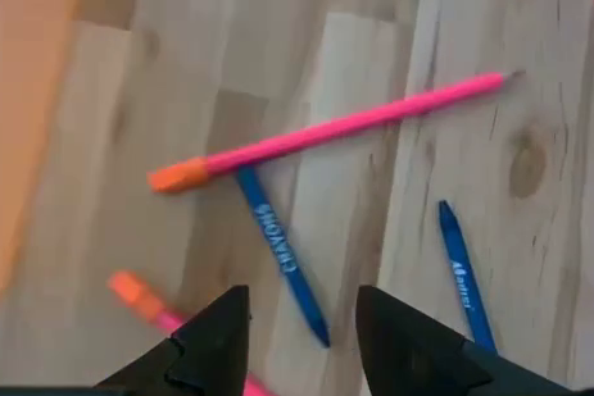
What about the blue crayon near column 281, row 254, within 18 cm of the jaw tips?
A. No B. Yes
B
